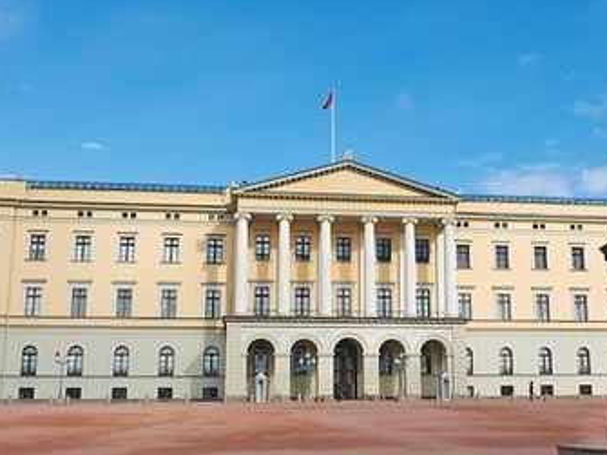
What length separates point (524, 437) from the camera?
22080mm

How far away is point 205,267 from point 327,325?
398 inches

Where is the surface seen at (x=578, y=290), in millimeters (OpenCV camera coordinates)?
(20233, 4676, 63741)

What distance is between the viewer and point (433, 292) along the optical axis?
61.4 metres

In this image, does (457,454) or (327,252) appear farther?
(327,252)

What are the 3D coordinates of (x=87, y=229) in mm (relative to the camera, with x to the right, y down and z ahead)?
(-14338, 142, 62164)

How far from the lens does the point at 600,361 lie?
62.7m

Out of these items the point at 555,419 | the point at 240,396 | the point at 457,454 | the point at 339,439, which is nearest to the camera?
the point at 457,454

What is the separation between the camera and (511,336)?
62.7 meters

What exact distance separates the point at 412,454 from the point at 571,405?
88.1 ft

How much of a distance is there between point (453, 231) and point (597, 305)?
12765 mm

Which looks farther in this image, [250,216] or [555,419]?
[250,216]

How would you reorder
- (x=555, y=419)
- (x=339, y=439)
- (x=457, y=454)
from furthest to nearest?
(x=555, y=419)
(x=339, y=439)
(x=457, y=454)

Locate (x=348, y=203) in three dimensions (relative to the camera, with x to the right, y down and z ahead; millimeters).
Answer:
(3053, -1568, 59670)

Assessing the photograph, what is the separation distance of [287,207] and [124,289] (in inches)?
487

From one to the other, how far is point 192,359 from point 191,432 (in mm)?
34084

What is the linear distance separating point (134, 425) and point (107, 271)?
106 feet

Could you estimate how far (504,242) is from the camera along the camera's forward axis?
63795 millimetres

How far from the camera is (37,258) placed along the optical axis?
6178 cm

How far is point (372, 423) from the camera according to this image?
30.4 metres

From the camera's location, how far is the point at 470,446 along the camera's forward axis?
19.7 m

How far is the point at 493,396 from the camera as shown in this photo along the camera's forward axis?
2404 inches

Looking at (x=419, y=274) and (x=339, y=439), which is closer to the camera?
(x=339, y=439)
